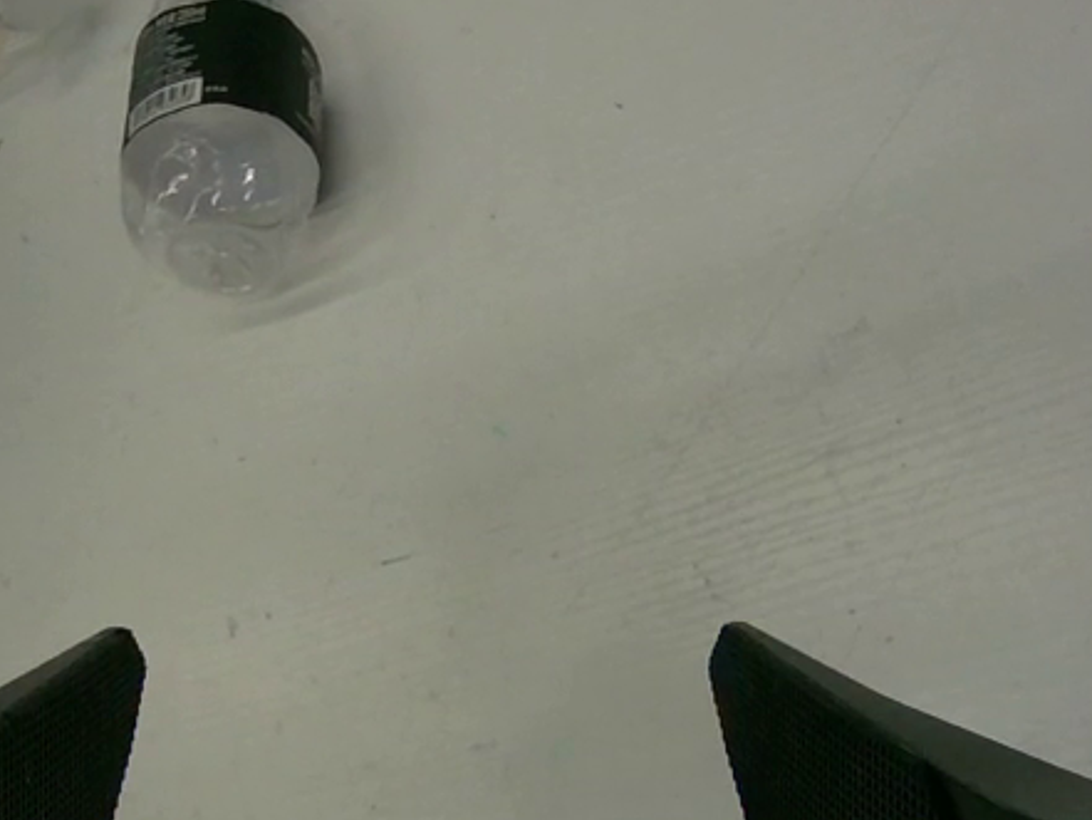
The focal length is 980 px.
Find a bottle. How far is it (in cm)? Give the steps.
Location: (221, 167)
Opposite edges: (130, 100), (320, 100)
Span in pixels = 320 - 130 = 190 px
Actual span ≈ 5.8 cm
Distance = focal length · actual span / span in pixels = 980 · 5.8 / 190 = 29.9 cm
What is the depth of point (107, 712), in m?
0.135
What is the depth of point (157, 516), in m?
0.344
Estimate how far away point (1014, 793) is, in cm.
8.1
